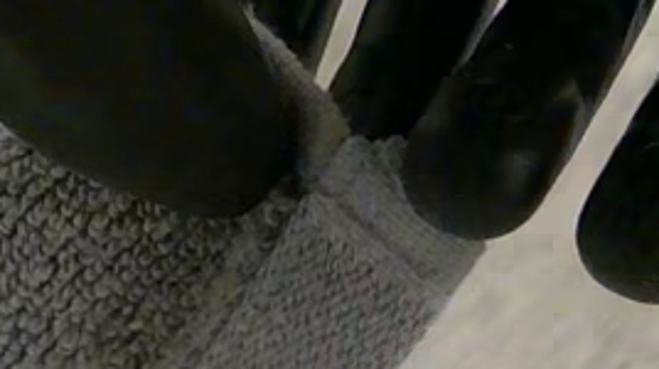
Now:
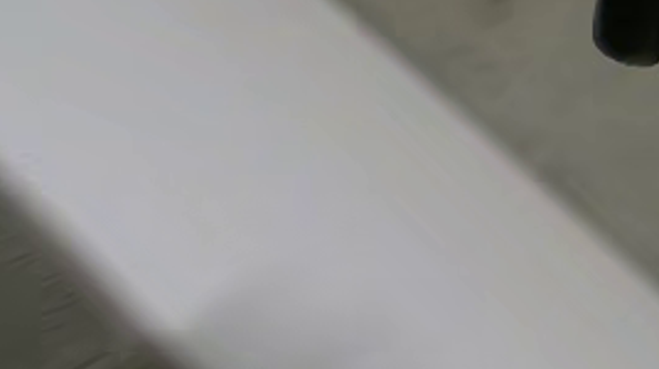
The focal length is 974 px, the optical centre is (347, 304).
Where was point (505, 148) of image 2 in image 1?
out of view
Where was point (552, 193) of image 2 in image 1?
out of view
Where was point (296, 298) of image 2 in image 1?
out of view
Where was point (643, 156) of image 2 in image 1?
out of view
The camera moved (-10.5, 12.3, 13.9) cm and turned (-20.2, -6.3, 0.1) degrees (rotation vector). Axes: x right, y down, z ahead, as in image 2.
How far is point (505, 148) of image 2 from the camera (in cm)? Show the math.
In image 1: out of view, so can't triangulate
Estimated depth ≈ 63.1 cm
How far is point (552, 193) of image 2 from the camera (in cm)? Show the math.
In image 1: out of view, so can't triangulate
Estimated depth ≈ 62.8 cm
